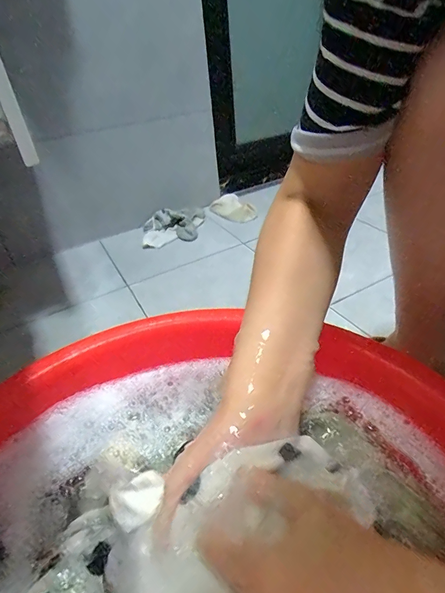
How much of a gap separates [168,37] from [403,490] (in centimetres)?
106.6

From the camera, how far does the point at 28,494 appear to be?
31.7 cm

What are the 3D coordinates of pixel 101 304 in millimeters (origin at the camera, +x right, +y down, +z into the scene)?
(-248, 17, 733)

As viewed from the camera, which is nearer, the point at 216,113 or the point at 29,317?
the point at 29,317

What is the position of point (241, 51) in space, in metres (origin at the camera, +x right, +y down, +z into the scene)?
(0.051, -0.677, 0.984)

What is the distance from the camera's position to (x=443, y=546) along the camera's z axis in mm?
269

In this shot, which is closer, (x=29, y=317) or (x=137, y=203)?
(x=29, y=317)

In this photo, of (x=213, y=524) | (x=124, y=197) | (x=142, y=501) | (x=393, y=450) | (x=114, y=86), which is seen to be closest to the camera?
(x=213, y=524)

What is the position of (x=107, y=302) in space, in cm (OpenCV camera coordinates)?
(-23.9, 1.2, 73.9)

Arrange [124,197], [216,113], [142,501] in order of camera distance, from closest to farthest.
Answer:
[142,501] < [216,113] < [124,197]

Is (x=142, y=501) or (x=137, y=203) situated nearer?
(x=142, y=501)

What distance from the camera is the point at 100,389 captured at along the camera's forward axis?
1.304 feet

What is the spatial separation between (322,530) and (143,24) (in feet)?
3.351

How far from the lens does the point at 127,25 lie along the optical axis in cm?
78.7

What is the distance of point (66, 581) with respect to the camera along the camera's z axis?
0.812 feet

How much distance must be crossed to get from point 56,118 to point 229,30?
52.5 centimetres

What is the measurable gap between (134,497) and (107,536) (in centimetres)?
8.5

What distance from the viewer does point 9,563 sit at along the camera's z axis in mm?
278

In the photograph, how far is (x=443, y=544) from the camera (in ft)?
0.883

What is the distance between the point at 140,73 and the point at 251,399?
2.926 feet

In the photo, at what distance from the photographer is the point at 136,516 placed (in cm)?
23.1

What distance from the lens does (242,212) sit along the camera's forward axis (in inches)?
38.27

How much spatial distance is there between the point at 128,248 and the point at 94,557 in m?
0.707
